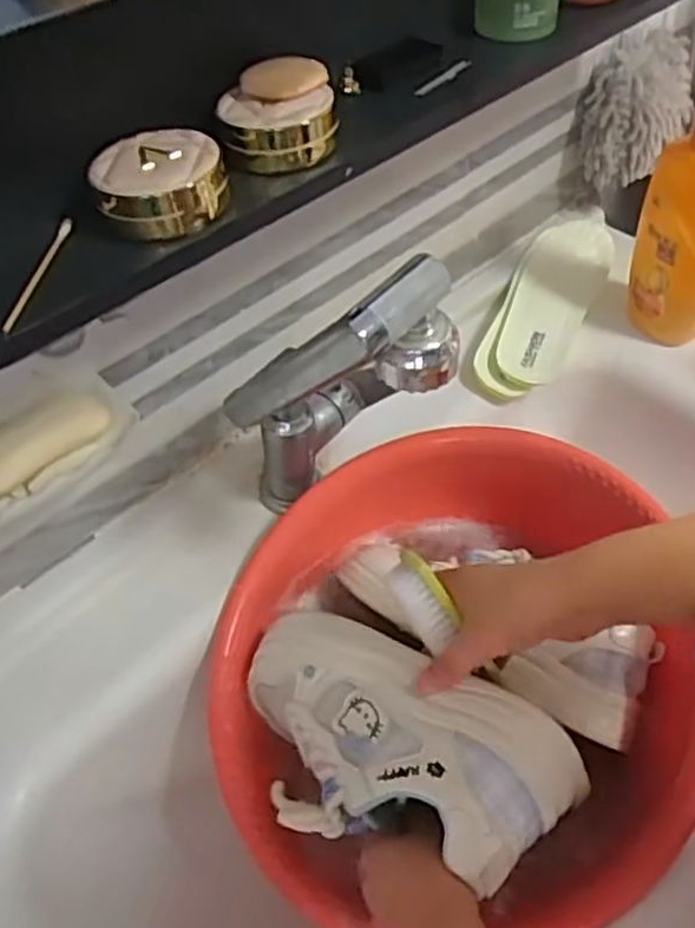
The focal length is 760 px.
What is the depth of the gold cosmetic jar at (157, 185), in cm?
42.8
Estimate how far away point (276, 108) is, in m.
0.445
